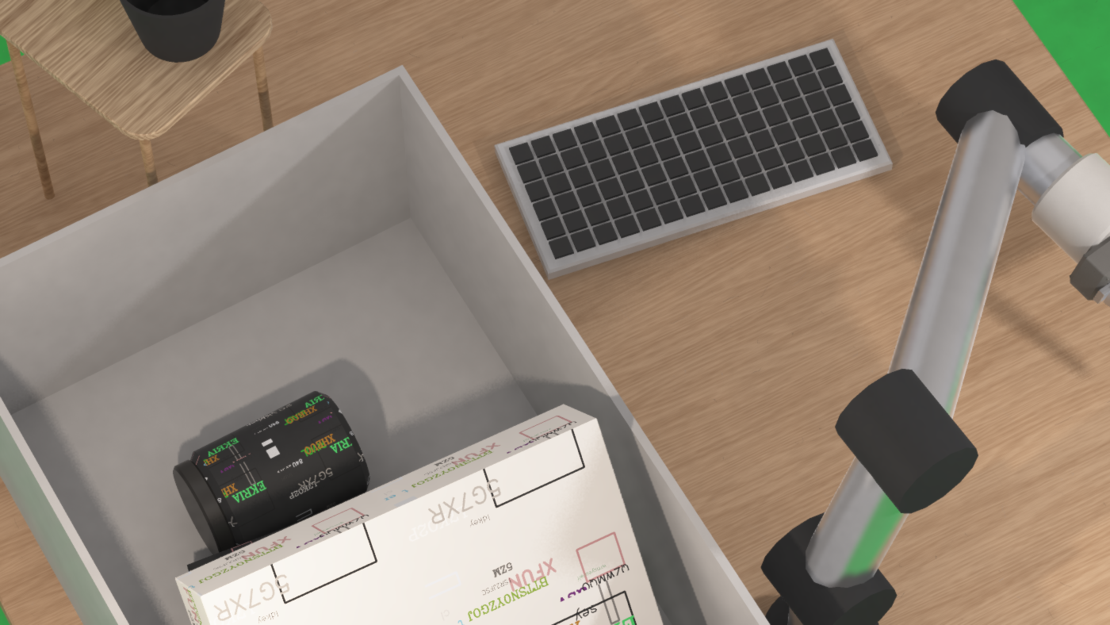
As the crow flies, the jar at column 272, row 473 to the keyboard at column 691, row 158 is 0.47m.
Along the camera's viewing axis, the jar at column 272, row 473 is 2.86m out.
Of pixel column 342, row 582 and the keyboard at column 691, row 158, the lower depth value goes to pixel column 342, row 582.
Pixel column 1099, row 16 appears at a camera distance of 4.05m.
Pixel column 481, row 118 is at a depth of 3.11m.
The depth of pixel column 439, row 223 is 2.98m.
